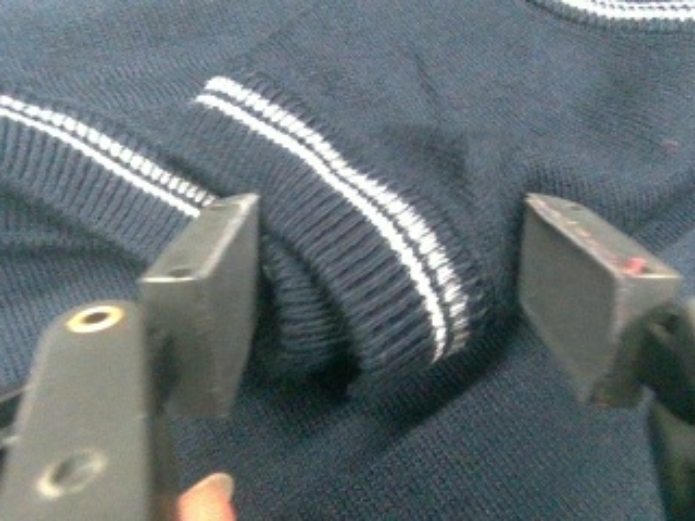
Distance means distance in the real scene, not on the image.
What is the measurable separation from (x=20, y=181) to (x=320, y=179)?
0.251 feet

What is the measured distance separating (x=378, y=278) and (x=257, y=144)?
5.0 centimetres

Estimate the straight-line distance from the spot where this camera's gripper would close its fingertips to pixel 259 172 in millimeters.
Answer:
41

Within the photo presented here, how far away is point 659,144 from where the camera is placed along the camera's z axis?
14.9 centimetres

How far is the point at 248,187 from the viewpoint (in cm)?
12.4

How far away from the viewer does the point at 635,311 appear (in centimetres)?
7.9

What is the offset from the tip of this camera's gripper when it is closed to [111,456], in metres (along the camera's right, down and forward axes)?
(-0.036, 0.027, -0.054)

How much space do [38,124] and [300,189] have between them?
6.9 centimetres

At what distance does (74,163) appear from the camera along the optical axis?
12.4cm

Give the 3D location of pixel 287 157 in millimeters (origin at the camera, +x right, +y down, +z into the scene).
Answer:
(-16, -27, 125)

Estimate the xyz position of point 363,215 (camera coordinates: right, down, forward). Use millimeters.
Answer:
(4, -11, 115)

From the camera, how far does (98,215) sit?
0.12m

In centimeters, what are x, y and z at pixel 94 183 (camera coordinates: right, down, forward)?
(-6.5, -2.0, 12.4)

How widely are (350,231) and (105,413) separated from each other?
0.224 feet

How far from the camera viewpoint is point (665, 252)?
144mm

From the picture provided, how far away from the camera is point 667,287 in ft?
0.26

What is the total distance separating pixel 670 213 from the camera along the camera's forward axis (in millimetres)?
151

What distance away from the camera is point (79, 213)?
0.407 feet

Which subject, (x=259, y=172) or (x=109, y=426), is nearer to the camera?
(x=109, y=426)

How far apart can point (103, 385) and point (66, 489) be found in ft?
0.05

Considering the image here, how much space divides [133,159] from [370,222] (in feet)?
0.21

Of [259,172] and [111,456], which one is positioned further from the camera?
[259,172]
